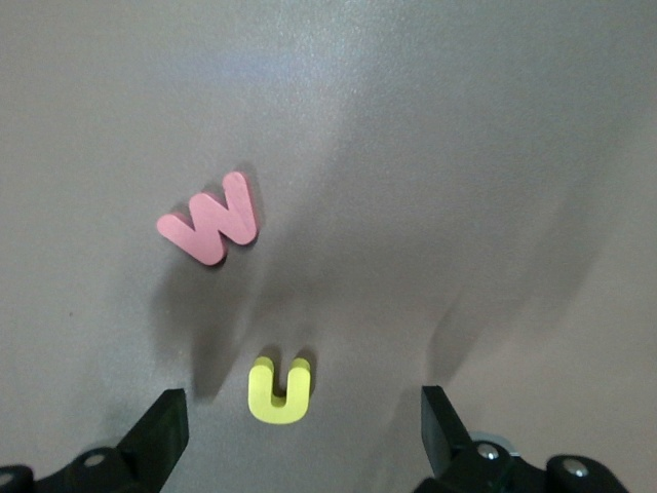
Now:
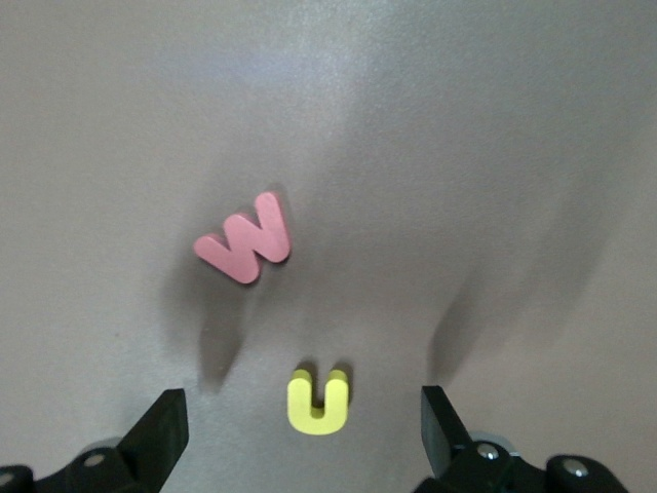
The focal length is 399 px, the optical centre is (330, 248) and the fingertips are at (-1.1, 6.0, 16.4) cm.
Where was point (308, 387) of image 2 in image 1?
[270, 374]
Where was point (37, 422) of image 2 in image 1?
out of view
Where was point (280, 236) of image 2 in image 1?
[247, 218]
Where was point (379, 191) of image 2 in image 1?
[363, 183]
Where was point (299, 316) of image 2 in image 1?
[264, 302]
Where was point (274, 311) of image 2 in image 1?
[239, 296]
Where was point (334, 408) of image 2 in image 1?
[295, 396]
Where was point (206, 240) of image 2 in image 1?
[170, 219]
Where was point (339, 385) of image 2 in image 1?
[302, 374]
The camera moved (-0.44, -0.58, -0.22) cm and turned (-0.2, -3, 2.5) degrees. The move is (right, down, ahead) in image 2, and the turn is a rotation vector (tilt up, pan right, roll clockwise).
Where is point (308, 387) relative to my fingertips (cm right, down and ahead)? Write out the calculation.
In image 1: (270, 374)
Lens distortion: small
Corrected for the turn = (270, 374) rotated by (0.2, 3, -2.5) degrees = (297, 374)
Shift in y = 374 − 387 = -13 px
Pixels from centre = 374 − 248 = 126 px
Depth = (focal length × move down − pixels from centre × move ahead) ÷ shift = (399 × (-0.58) − 126 × (-0.22)) ÷ (-13) = (-231.42 − (-27.72)) ÷ (-13) = -203.7 ÷ (-13) = 15.7 cm
Right of the camera = (x − centre x) × depth ÷ focal length = (308 − 330) × 15.7 ÷ 399 = -0.9 cm
Down from the camera = (y − centre y) × depth ÷ focal length = (387 − 248) × 15.7 ÷ 399 = 5.5 cm
From the fingertips = (right, down, depth) − fingertips = (-0.9, 5.5, 15.7) − (-1.1, 6.0, 16.4) = (0.2, -0.5, -0.7) cm
Between the fingers? yes
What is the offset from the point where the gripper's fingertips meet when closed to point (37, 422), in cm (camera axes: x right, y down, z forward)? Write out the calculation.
In image 1: out of view, so can't triangulate
Estimated depth ≈ 16.6 cm
Right of the camera ≈ -12.4 cm
Down from the camera ≈ 7.4 cm
From the fingertips = (right, down, depth) − fingertips = (-12.4, 7.4, 16.6) − (-1.1, 6.0, 16.4) = (-11.3, 1.4, 0.2) cm
Between the fingers? no
